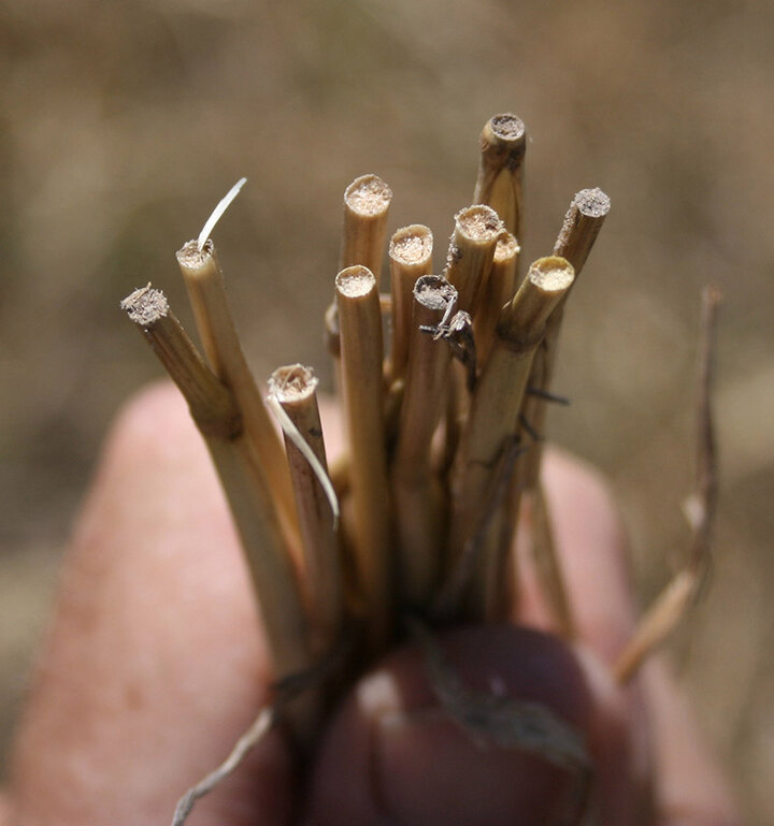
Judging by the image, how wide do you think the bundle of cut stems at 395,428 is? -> about 1.8 inches
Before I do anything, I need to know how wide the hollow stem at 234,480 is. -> about 0.1 inches
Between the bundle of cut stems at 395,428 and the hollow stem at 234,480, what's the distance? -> about 0.5 inches
